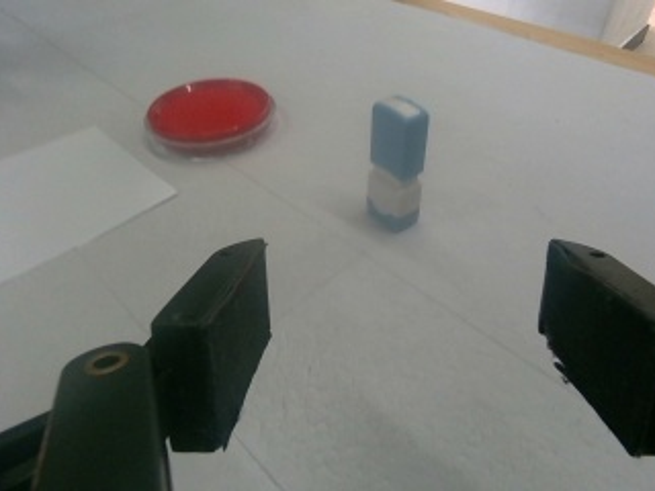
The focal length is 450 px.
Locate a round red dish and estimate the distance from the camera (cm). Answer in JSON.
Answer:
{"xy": [209, 111], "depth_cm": 28.7}

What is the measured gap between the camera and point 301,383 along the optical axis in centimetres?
16.5

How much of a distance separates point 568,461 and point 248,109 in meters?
0.25

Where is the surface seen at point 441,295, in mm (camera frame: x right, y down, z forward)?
(49, 22, 189)

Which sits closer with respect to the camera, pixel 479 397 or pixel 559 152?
pixel 479 397

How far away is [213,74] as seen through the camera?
1.158 feet

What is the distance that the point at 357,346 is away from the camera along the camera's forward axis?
0.17 metres

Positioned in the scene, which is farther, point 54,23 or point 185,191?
point 54,23

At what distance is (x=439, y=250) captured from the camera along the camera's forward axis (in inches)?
8.19

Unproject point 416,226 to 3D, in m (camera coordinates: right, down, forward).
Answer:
(0.045, -0.010, 0.220)

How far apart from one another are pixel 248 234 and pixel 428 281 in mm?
91

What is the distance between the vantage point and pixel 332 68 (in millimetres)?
354

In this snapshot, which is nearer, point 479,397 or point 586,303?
point 586,303

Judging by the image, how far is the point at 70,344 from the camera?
184mm

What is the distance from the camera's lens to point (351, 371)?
0.547 feet

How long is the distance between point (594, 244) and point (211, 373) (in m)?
0.20

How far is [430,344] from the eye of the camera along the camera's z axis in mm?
172

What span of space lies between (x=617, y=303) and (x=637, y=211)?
19.0cm
